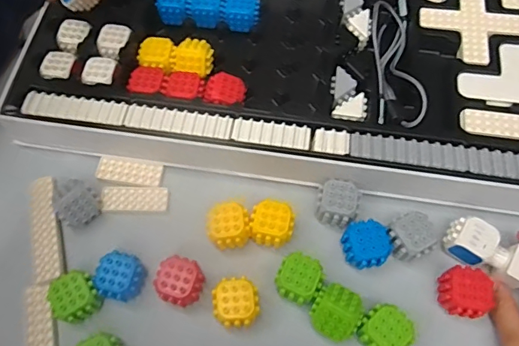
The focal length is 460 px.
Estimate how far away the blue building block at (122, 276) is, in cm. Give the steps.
Opposite edges: (92, 276), (146, 276)
Actual span: about 4.6 cm
Apparent span = 146 - 92 = 54 px
Depth = focal length * actual span / apparent span = 460 * 4.6 / 54 = 39.2 cm
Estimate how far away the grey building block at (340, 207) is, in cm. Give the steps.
Opposite edges: (338, 179), (338, 229)
Actual span: about 4.4 cm
Apparent span = 229 - 179 = 50 px
Depth = focal length * actual span / apparent span = 460 * 4.4 / 50 = 40.5 cm
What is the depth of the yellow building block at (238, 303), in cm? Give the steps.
Opposite edges: (235, 277), (235, 329)
Actual span: about 4.2 cm
Apparent span = 329 - 277 = 52 px
Depth = focal length * actual span / apparent span = 460 * 4.2 / 52 = 37.2 cm
